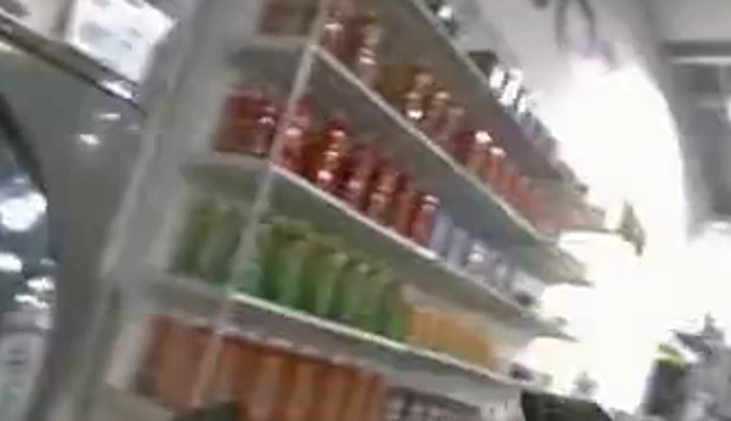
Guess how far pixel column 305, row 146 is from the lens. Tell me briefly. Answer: Roughly 2.13 meters from the viewpoint.
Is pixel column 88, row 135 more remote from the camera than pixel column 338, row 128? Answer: nope
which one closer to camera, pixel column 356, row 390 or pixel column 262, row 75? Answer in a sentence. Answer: That's pixel column 262, row 75.
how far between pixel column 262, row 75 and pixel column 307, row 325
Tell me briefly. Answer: Looks like 0.75 meters.
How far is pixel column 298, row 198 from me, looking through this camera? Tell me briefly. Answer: Estimated at 2.07 meters.
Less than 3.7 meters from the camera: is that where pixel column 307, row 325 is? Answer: yep
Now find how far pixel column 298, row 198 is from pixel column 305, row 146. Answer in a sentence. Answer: My estimate is 0.16 meters.
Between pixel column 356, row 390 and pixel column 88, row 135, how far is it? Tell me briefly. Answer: Just about 1.91 meters.
